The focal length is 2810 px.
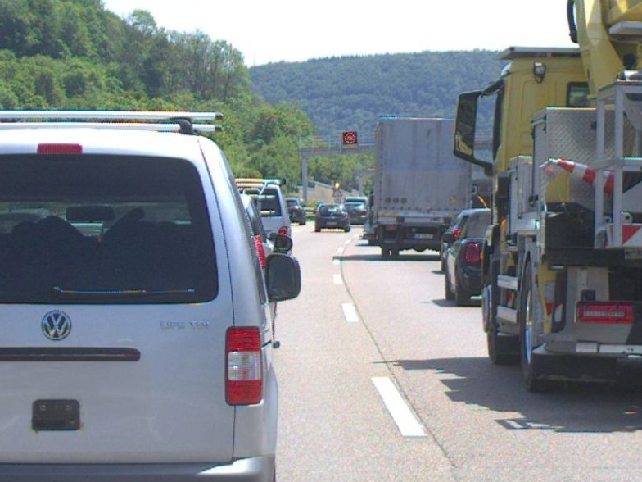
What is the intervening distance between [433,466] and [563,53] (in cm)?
1110

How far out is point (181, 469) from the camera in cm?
1057

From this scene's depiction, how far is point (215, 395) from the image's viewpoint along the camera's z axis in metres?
10.6

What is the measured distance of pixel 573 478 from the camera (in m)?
15.5

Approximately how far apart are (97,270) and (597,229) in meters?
10.5

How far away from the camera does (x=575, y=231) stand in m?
20.8

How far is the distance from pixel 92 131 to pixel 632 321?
777cm

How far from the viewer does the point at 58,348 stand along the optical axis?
34.5 feet

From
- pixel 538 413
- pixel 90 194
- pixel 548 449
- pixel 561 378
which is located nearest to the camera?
pixel 90 194

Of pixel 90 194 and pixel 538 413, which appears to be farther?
pixel 538 413

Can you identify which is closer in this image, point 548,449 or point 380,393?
point 548,449

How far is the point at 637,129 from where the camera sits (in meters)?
21.4

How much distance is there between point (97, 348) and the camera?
10553 millimetres

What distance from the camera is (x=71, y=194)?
12.7m

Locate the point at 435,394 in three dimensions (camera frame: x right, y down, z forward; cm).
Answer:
(90, 121, 2222)

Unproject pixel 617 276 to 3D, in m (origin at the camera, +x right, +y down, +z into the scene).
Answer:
(2.21, 0.26, 20.98)

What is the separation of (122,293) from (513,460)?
6.35 m

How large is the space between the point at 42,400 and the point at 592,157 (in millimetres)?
11343

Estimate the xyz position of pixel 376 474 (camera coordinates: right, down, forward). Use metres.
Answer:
(0.31, 1.30, 15.70)

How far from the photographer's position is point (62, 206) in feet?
34.7

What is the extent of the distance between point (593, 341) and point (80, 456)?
1084cm

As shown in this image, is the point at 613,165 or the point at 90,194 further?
the point at 613,165

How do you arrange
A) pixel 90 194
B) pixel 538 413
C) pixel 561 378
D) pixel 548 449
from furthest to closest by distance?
pixel 561 378 > pixel 538 413 > pixel 548 449 > pixel 90 194
